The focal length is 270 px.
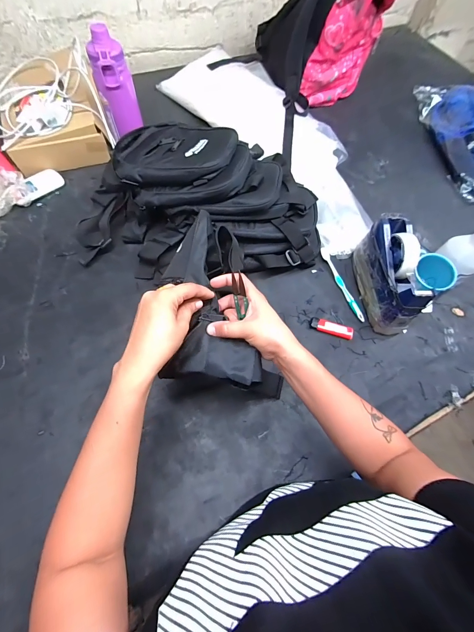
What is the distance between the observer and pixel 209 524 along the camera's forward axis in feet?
1.304

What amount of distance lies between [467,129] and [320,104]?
41.3 centimetres

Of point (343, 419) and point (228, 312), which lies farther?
point (228, 312)

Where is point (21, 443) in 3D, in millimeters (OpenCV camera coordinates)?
(-339, 201, 431)

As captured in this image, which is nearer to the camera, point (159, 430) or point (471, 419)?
point (159, 430)

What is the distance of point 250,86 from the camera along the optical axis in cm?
77.8

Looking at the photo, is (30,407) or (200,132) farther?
(200,132)

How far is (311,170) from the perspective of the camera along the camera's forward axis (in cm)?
69.1

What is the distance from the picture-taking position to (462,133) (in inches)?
29.95

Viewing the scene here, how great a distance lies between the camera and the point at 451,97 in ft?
2.665

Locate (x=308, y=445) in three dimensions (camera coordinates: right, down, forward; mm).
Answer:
(117, 214, 451)

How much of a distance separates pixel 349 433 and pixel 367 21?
0.956 meters

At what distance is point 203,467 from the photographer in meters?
0.429

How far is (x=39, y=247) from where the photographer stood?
0.587 meters

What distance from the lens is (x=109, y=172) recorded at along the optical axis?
1.764ft

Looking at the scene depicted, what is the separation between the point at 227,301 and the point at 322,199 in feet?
1.368

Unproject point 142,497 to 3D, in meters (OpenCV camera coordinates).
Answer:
(-0.139, 0.268, 0.404)

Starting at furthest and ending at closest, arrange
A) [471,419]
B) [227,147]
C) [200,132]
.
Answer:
[471,419] → [200,132] → [227,147]

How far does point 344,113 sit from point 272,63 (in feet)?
0.875

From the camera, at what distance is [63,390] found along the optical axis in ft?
1.513

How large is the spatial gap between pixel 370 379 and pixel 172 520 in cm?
39.8

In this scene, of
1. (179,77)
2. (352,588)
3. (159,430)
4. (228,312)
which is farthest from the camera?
(179,77)

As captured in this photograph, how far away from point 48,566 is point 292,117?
94.0 centimetres
